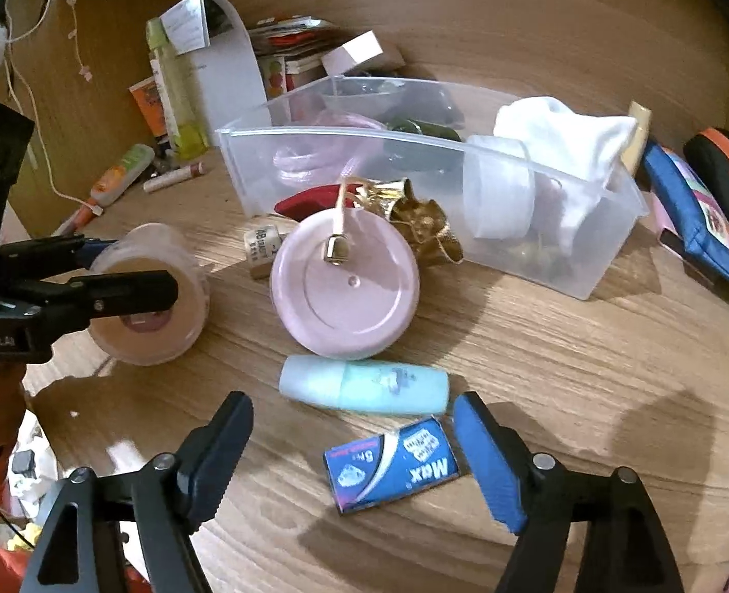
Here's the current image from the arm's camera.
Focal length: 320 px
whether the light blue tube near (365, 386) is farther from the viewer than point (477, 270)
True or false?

false

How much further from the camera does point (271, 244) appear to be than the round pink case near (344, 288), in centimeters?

Depth-wise, point (271, 244) exceeds the round pink case near (344, 288) by 7.2cm.

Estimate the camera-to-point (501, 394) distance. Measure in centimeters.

The z-distance from the camera to point (501, 394) is 12.8cm.

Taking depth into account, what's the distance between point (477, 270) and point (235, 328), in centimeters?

The distance of point (477, 270) from point (235, 328) is about 14.3cm.

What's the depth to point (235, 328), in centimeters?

Along the camera's viewing axis, point (235, 328) is 16.3cm out.

